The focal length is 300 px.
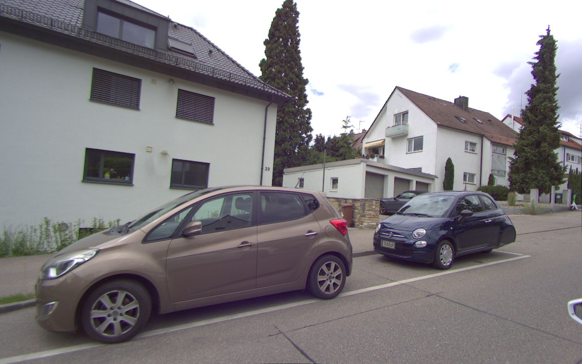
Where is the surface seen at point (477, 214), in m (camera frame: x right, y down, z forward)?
(4.07, 0.64, 6.58)

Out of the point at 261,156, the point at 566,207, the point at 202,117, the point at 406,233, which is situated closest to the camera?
the point at 406,233

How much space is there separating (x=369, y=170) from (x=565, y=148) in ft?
129

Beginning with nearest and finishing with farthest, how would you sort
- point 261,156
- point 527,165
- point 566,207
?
1. point 261,156
2. point 566,207
3. point 527,165

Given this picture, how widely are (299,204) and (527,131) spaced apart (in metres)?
25.5

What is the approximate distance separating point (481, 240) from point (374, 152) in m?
24.7

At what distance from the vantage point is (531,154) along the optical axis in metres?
21.8

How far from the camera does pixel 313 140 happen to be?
1644 inches

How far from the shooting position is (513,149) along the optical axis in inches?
905

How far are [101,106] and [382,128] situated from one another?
1063 inches

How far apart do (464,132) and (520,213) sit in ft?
40.4

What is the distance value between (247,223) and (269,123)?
1124cm

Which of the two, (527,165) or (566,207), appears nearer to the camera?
(566,207)

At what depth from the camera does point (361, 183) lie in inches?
632

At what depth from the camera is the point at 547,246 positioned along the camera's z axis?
796cm

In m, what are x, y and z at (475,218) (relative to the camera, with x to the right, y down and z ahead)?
(3.91, 0.71, 6.42)

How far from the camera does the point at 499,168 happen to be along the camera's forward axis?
28.0 m

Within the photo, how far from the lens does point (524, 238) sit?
365 inches

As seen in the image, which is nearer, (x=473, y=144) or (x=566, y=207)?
(x=566, y=207)

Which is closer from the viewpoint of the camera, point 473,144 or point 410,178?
point 410,178

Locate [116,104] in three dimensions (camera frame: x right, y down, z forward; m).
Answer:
(-6.49, -2.82, 10.97)

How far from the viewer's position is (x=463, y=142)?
27318mm

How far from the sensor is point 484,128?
95.4 ft
